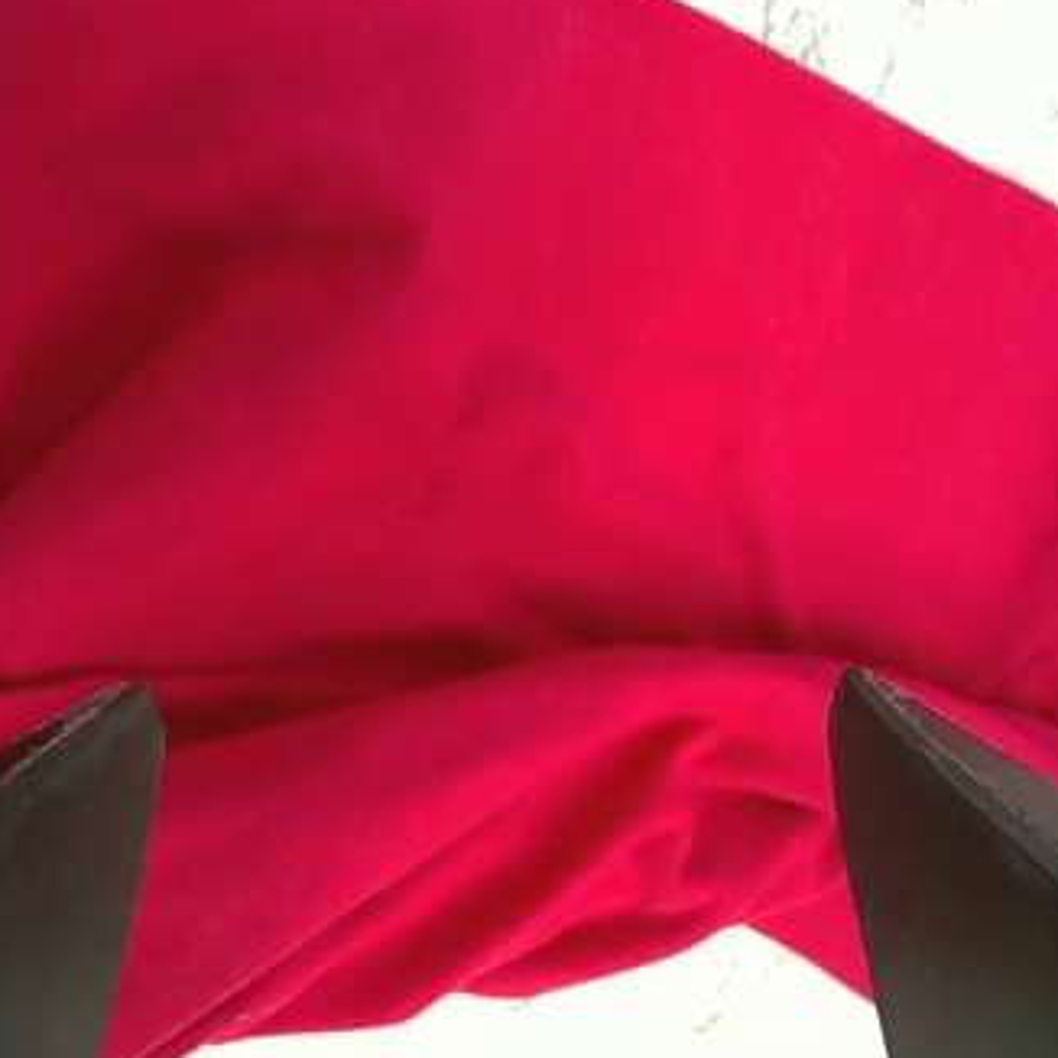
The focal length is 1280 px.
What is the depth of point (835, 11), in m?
0.258
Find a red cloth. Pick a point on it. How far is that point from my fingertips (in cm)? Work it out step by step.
Where the fingertips would meet: pixel (487, 716), depth ≈ 14.9 cm
Red cloth: pixel (371, 339), depth ≈ 21.3 cm
Ahead = object depth − fingertip depth = 21.3 − 14.9 = 6.4 cm
Right of the fingertips ≈ -2.0 cm
Down from the fingertips ≈ -5.5 cm
Distance = √(ahead² + right² + down²) = √(6.4² + (-2.0)² + (-5.5)²) = 8.7 cm
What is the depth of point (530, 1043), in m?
0.289
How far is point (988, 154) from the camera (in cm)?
29.3
